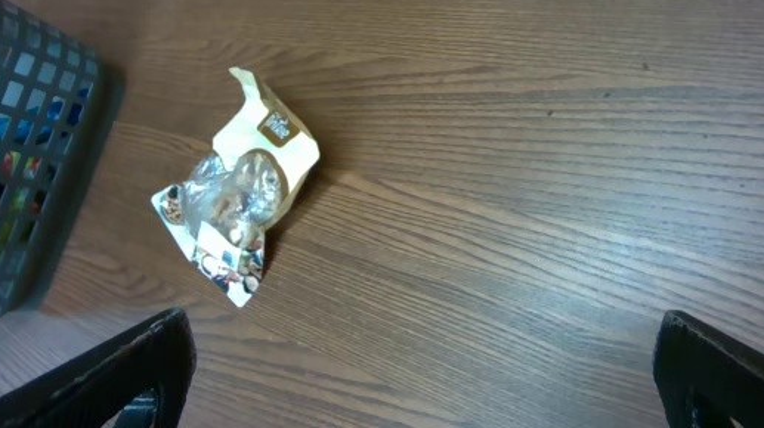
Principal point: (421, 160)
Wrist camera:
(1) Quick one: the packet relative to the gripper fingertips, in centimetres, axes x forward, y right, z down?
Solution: 36.5, -19.2, 1.2
